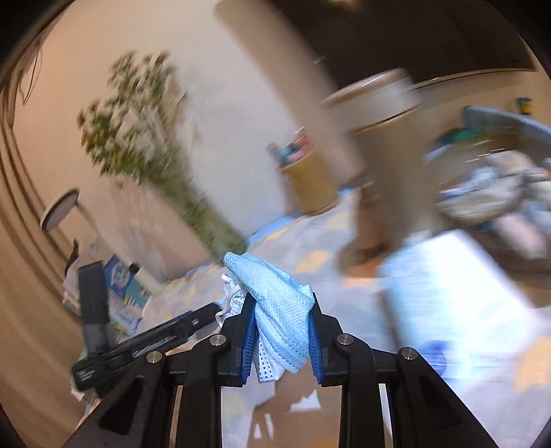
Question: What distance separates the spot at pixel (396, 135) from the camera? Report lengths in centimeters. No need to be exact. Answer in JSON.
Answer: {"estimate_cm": 12}

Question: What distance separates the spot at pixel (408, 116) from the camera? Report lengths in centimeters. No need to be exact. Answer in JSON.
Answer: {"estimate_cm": 12}

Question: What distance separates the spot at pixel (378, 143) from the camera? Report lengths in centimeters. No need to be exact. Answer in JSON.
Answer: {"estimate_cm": 13}

